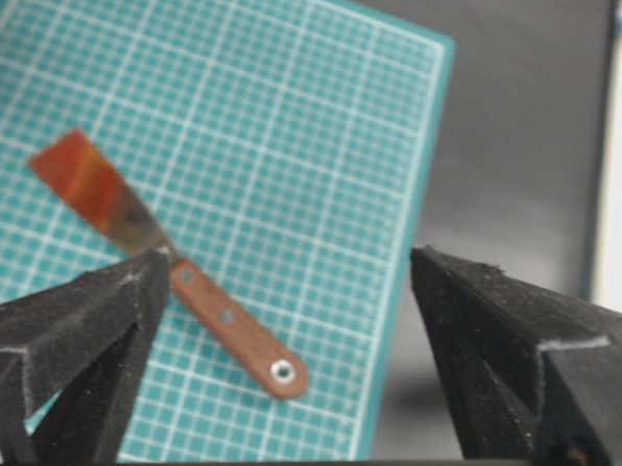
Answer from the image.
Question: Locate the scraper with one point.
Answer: [214, 307]

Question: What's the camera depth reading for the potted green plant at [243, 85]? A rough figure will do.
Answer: The camera can't see the potted green plant from here.

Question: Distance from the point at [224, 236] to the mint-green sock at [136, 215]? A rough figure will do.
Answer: The camera can't see the mint-green sock from here.

